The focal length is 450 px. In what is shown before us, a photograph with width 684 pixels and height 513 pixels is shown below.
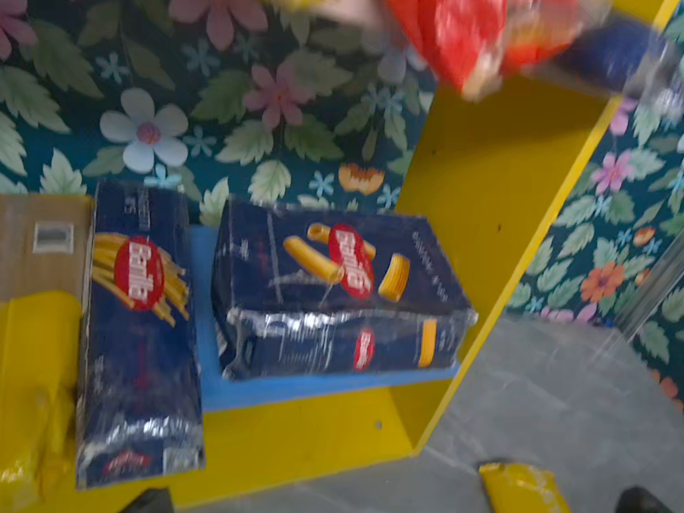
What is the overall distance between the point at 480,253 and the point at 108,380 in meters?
0.290

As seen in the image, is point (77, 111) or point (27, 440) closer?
point (27, 440)

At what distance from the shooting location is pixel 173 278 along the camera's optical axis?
36.6 cm

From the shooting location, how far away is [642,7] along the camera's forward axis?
254mm

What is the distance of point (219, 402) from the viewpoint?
34.2 centimetres

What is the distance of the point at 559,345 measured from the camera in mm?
719

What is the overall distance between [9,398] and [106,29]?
346mm

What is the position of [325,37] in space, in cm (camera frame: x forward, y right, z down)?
(49.6, -1.5, -22.2)

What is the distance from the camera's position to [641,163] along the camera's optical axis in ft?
2.096

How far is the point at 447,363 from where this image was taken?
393 mm

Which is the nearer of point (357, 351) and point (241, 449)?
point (357, 351)

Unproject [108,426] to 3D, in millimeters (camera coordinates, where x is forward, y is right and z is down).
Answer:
(264, -125, 87)

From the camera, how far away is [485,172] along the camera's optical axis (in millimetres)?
390

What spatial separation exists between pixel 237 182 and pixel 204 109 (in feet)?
0.296

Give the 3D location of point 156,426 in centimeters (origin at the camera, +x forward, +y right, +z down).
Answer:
(27.1, -10.2, 9.0)

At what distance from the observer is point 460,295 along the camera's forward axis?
38.1 centimetres

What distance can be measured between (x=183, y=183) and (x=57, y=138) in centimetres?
12.7

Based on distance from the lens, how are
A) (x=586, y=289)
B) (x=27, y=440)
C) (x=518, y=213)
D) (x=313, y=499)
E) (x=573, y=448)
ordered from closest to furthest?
(x=27, y=440) → (x=518, y=213) → (x=313, y=499) → (x=573, y=448) → (x=586, y=289)

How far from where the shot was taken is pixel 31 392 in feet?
0.891

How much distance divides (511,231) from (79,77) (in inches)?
17.63

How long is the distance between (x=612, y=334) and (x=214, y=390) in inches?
29.17

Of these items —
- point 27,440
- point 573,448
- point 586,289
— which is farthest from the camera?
point 586,289

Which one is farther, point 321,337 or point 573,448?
point 573,448
